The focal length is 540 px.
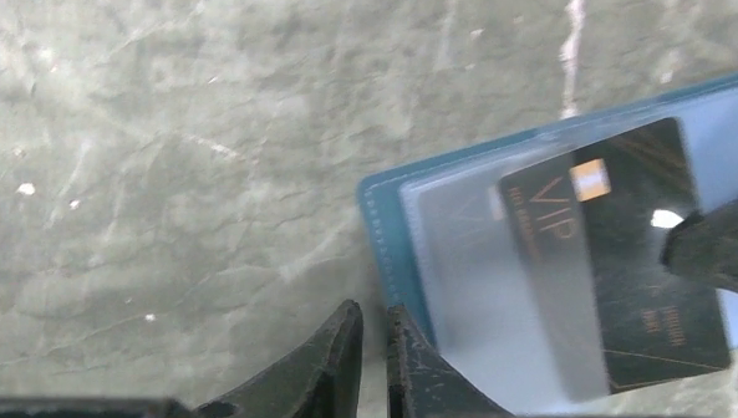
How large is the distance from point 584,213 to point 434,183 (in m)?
0.05

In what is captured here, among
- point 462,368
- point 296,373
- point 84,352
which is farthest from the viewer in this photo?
point 462,368

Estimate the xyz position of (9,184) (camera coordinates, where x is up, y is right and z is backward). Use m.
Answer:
(0.006, -0.089, -0.137)

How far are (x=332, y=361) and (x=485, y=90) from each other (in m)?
0.10

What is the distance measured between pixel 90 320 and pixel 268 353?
0.05m

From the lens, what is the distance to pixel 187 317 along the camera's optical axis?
15.4 centimetres

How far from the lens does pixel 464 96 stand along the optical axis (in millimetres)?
158

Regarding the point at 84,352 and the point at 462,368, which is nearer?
the point at 84,352

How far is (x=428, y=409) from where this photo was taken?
0.07 m

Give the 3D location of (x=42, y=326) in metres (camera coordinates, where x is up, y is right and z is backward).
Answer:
(-0.032, -0.087, -0.146)

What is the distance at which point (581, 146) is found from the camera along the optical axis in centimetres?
15.7

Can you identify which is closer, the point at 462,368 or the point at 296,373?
the point at 296,373

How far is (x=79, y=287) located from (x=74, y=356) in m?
0.02

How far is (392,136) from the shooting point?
0.510 ft

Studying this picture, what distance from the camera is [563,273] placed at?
16.5cm

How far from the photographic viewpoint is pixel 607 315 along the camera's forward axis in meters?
0.17

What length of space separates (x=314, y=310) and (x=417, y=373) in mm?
75

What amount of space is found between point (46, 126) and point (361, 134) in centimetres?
7.9

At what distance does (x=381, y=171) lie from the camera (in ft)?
0.52

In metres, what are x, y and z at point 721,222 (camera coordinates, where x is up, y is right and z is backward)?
(-0.004, 0.099, -0.145)

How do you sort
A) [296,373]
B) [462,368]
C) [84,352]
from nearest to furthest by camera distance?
1. [296,373]
2. [84,352]
3. [462,368]

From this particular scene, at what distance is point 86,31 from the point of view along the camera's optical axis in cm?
13.4
